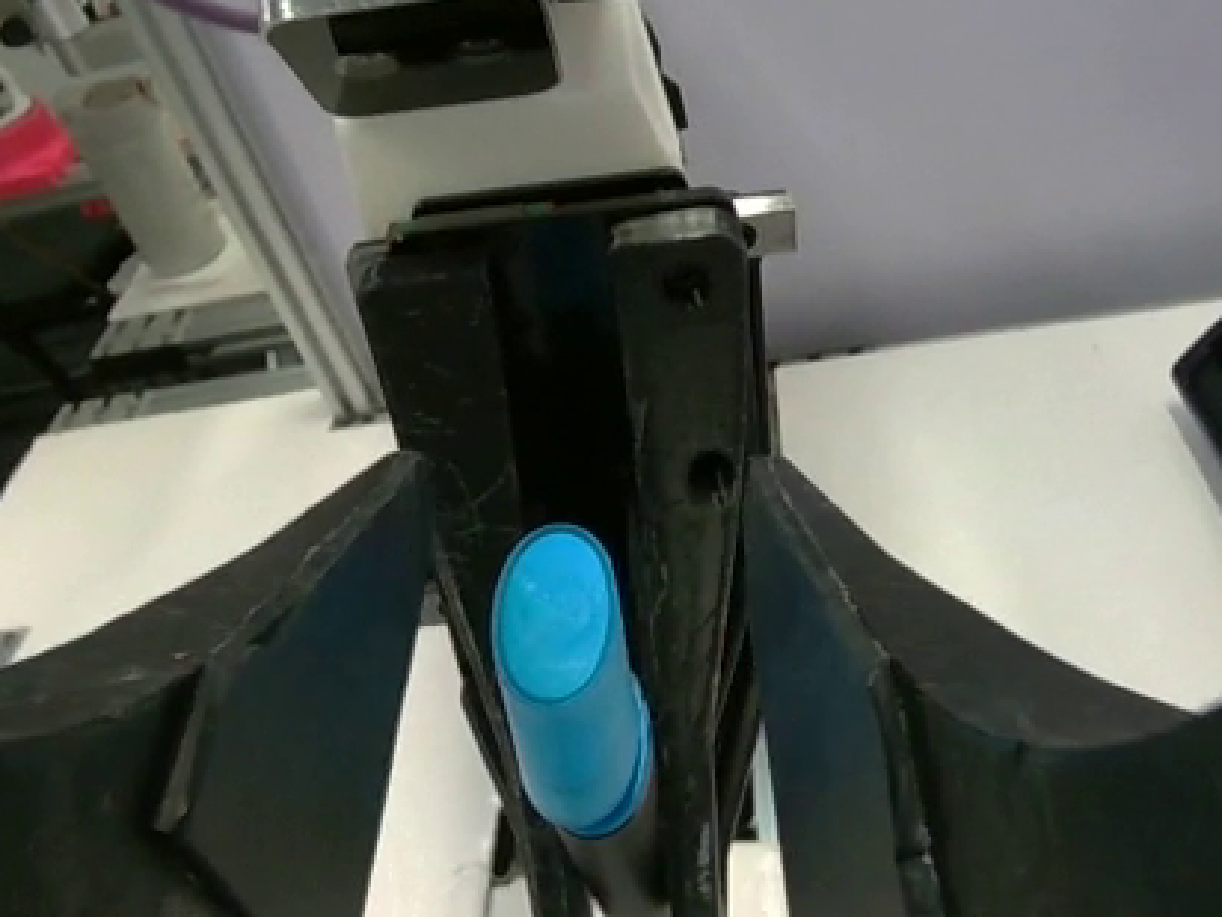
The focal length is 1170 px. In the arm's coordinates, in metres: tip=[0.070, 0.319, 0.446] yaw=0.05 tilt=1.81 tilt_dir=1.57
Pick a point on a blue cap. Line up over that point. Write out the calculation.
Blue cap: pixel (573, 695)
Going straight down, the gripper lands at: (677, 749)
Offset right in the image ≈ -0.002 m
Offset up in the image ≈ -0.027 m (measured parallel to the ground, though from here the point appears above the landing spot)
Image right, in the arm's axes = (cos(yaw), sin(yaw)) = (cos(0.05), sin(0.05)) = (0.999, 0.050)
Image up, in the arm's axes = (-sin(yaw), cos(yaw)) = (-0.050, 0.999)
Move = offset right × image right + offset up × image up = -0.002 × (0.999, 0.050) + (-0.027) × (-0.050, 0.999) = (-0.001, -0.027) m
New position = tip + move = (0.070, 0.319) + (-0.001, -0.027) = (0.069, 0.292) m
Length of the move = √((-0.001)² + (-0.027)²) = 0.027 m
Lined up before moving (within 0.02 m)? 0.027 ≥ 0.02, so no
